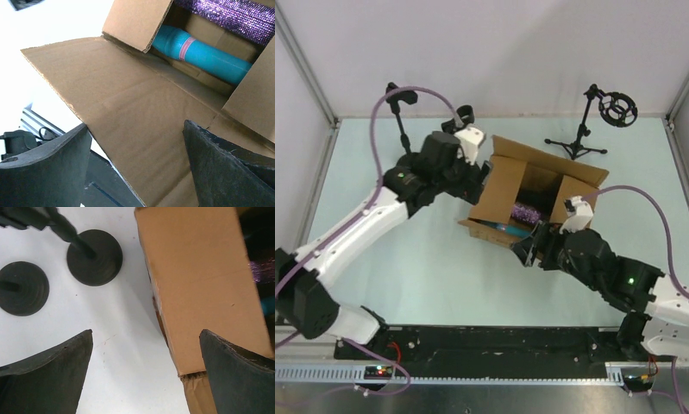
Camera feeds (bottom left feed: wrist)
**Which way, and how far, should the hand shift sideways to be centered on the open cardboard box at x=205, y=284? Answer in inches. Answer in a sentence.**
The side-to-side move that centers the gripper on the open cardboard box at x=205, y=284 is 2.7 in right.

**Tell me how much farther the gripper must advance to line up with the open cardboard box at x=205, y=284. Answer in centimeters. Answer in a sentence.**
The fingertips would draw even with the open cardboard box at x=205, y=284 after a forward move of 8.3 cm.

